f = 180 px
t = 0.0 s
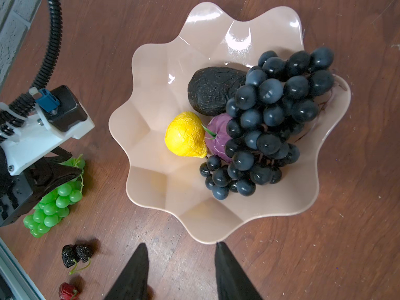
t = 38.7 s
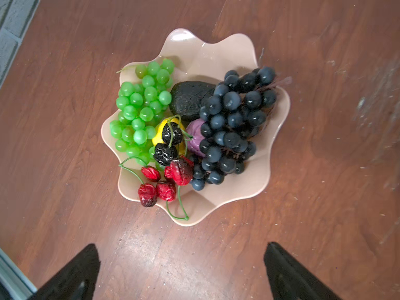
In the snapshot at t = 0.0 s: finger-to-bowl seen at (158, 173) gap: 0.152 m.
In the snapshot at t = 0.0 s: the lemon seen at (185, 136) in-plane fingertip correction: Right 0.007 m / up 0.009 m.
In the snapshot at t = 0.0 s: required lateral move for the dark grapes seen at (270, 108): Right.
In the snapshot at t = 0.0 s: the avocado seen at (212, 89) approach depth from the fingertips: 0.149 m.
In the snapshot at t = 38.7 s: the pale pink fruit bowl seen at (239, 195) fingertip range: 0.135 m.
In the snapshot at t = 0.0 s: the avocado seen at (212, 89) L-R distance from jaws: Right 0.037 m.
